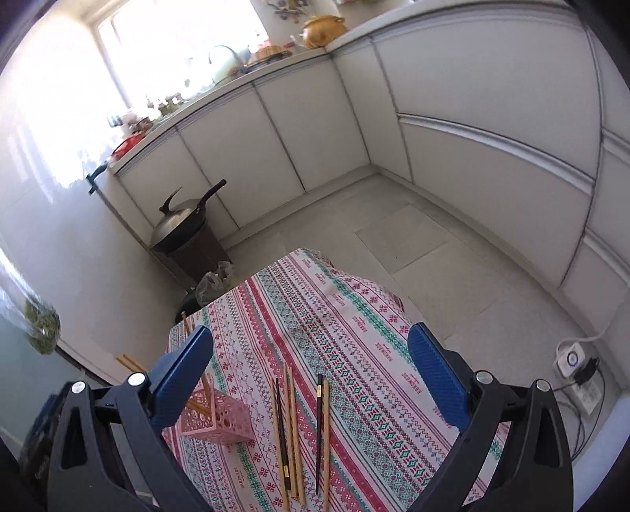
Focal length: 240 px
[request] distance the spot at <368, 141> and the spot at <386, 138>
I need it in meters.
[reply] 0.201 meters
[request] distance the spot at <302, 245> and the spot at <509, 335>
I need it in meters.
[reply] 0.891 meters
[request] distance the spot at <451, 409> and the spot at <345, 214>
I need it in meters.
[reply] 1.120 meters
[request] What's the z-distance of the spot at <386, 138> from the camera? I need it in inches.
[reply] 36.9 inches
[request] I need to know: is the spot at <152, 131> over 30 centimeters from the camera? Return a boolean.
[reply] true
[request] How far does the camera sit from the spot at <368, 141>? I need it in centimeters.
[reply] 112.1 centimeters
